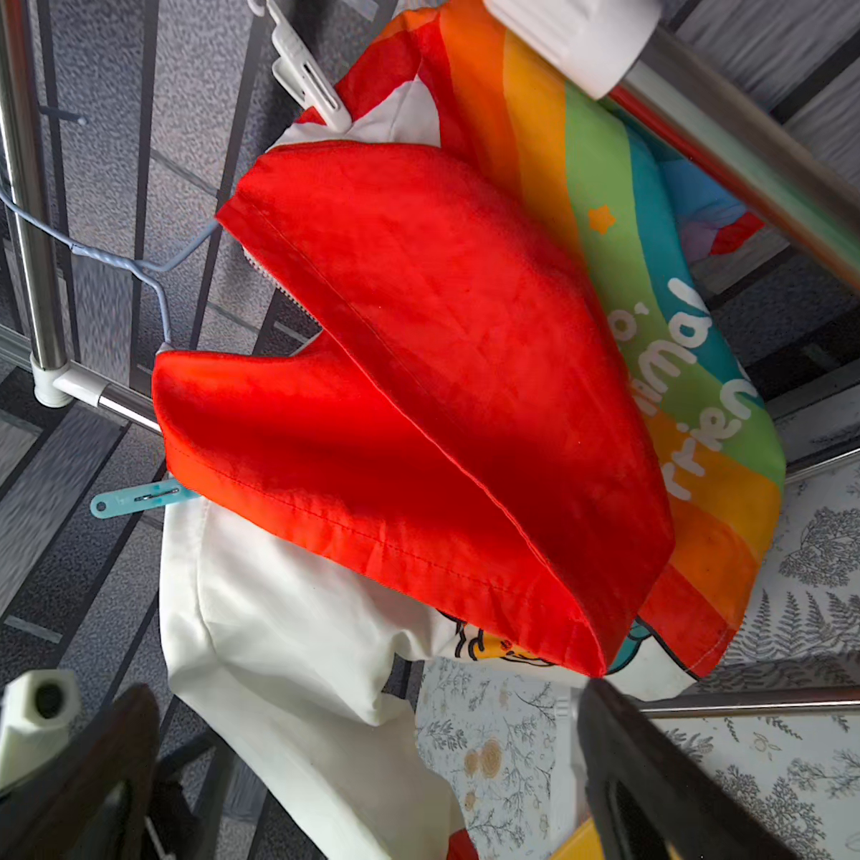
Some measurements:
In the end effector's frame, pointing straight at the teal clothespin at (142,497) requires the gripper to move down.
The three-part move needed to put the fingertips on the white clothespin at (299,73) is 4.0 centimeters left, 14.0 centimeters up and 28.8 centimeters forward.
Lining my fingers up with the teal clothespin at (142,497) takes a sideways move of 12.9 centimeters left.
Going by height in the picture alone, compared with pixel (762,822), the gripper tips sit higher.
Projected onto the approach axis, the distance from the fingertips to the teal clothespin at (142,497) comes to 17.0 centimeters.
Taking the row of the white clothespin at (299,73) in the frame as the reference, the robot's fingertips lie below it.
